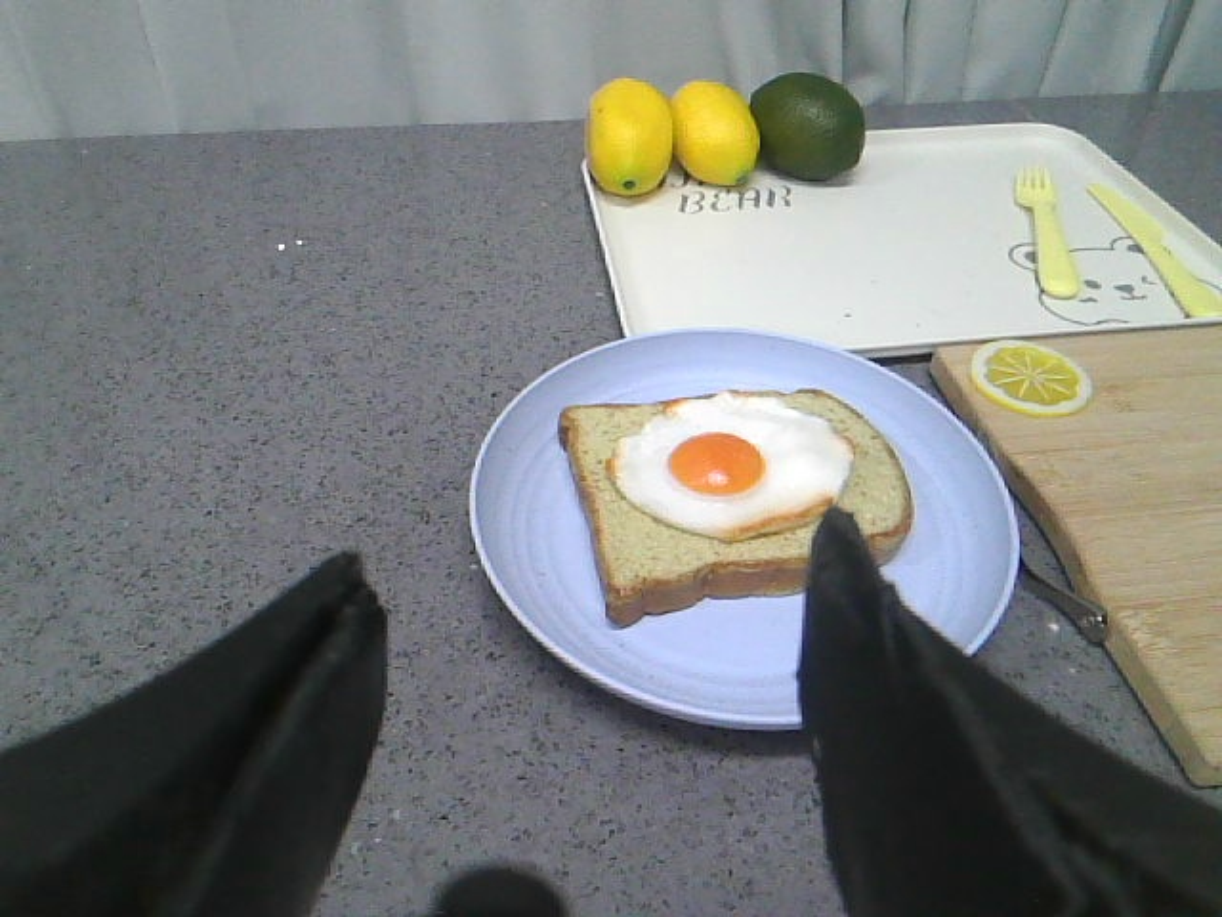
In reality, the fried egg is 101 millimeters wide.
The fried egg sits 400 millimeters from the camera.
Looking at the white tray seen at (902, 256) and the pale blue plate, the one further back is the white tray.
